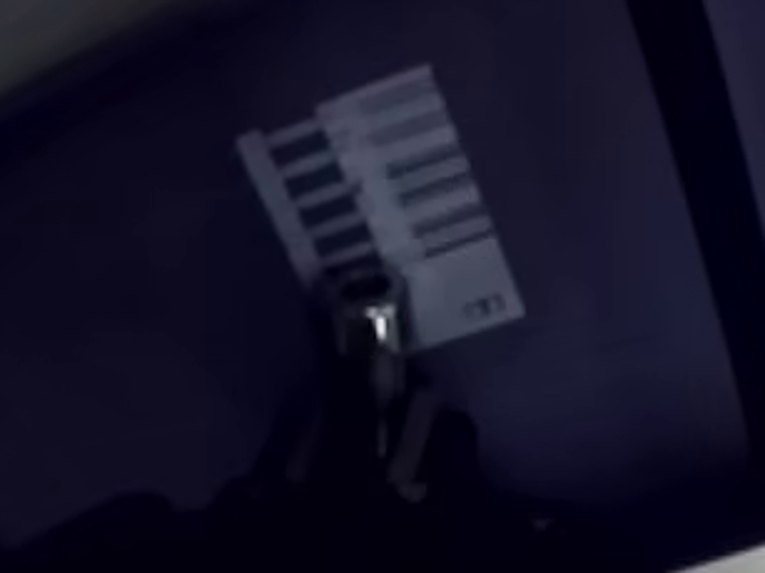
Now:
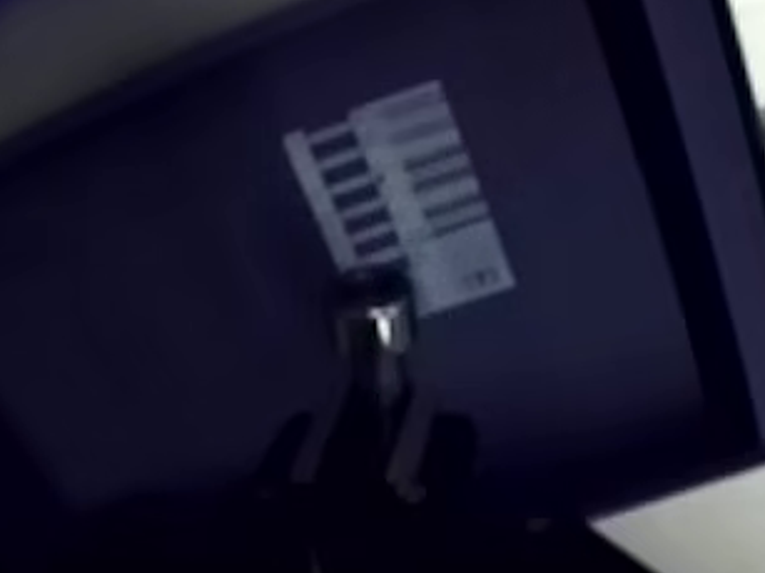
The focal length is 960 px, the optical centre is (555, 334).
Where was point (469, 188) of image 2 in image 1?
[468, 198]
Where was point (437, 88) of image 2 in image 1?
[426, 74]
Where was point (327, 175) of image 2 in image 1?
[292, 184]
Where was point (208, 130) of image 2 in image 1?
[146, 131]
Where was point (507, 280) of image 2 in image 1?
[515, 308]
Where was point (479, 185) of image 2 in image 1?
[480, 195]
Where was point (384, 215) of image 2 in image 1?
[363, 232]
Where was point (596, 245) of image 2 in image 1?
[625, 265]
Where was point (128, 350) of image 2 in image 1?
[68, 390]
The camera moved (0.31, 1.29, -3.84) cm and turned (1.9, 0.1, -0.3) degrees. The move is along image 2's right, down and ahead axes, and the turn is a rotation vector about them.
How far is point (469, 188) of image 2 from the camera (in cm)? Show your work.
In image 1: (468, 198)
Lens distortion: small
Without the rotation = (468, 198) rotated by (-1.9, -0.1, 0.3) degrees = (467, 230)
Parallax in y = 230 − 188 = 42 px
Pixels from centre = 230 − 334 = -104 px
Depth = (focal length × move down − pixels from centre × move ahead) ÷ parallax = (960 × 1.29 − (-104) × (-3.84)) ÷ 42 = (1238.4 − 399.36) ÷ 42 = 839.04 ÷ 42 = 20.0 cm
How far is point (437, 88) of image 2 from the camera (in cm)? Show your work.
In image 1: (426, 74)
Lens distortion: too large to triangulate
Depth ≈ 19.0 cm
